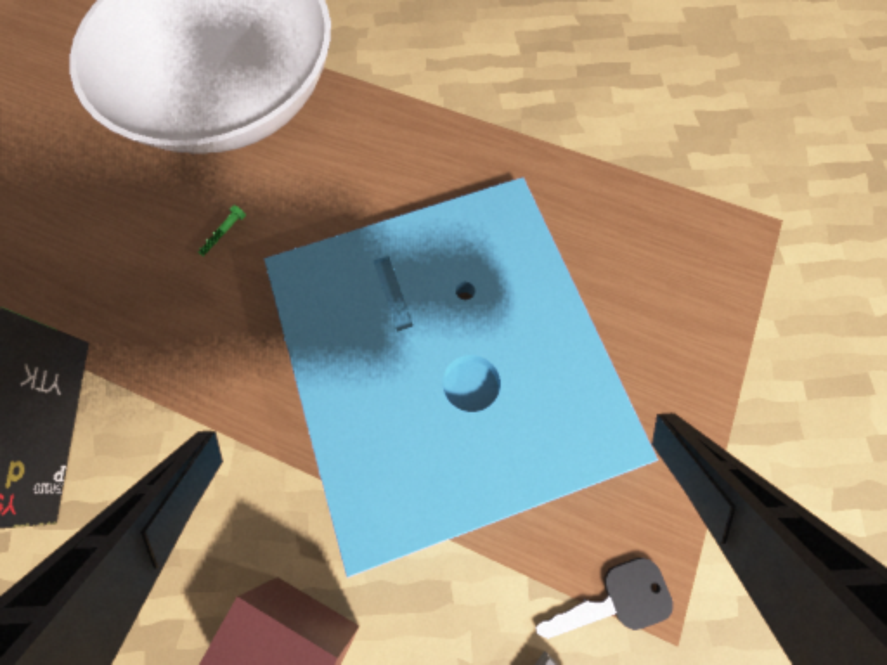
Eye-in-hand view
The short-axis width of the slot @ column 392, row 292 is 0.8 cm.
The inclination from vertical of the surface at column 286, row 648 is 90 deg.
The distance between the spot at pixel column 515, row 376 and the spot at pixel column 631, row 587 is 9.4 cm.
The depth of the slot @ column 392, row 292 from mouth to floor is 0.4 cm.
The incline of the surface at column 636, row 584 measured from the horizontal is 0 deg.
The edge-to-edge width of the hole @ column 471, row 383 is 2.5 cm.
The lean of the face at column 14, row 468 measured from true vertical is 0 deg.
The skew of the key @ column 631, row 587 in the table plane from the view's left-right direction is 18 deg.
